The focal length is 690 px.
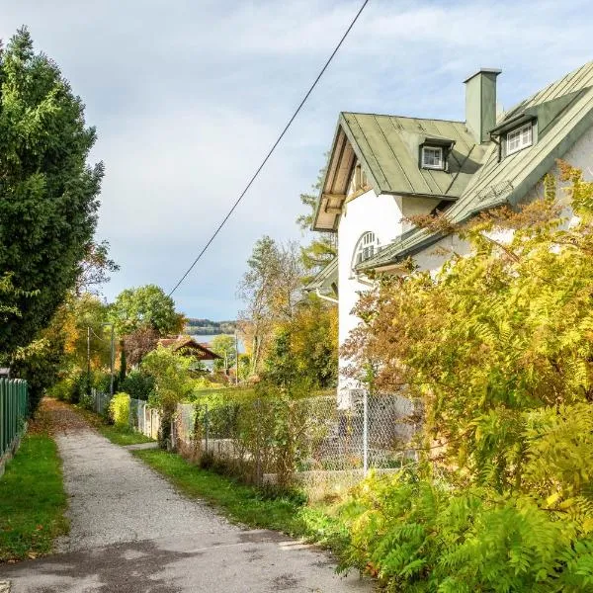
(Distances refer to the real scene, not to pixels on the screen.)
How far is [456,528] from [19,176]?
40.9ft

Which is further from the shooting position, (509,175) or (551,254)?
(509,175)

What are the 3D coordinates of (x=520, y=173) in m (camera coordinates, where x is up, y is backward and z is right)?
(2.77, -15.42, 5.03)

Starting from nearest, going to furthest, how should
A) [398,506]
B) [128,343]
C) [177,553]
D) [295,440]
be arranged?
[398,506] < [177,553] < [295,440] < [128,343]

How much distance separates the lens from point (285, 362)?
34.2m

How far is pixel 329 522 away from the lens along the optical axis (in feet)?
29.5

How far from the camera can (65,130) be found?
15.0 metres

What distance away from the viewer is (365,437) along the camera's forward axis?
432 inches

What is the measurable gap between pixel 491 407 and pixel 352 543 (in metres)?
2.17

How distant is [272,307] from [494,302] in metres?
45.4

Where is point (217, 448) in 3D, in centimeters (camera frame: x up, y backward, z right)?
(-337, -1521, -174)

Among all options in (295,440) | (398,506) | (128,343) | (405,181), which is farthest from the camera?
(128,343)

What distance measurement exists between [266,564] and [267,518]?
7.83 feet

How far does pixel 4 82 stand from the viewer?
1413cm

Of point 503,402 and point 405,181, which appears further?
point 405,181

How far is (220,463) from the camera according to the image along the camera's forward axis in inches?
577

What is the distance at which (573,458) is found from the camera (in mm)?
3516

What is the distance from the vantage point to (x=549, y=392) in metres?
4.48

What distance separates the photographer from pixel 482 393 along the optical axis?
4457 mm

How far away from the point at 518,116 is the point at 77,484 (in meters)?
13.1

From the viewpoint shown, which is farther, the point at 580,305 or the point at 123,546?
the point at 123,546

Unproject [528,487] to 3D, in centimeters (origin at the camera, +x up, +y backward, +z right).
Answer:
(-119, -427, 144)

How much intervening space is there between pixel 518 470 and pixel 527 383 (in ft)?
1.80
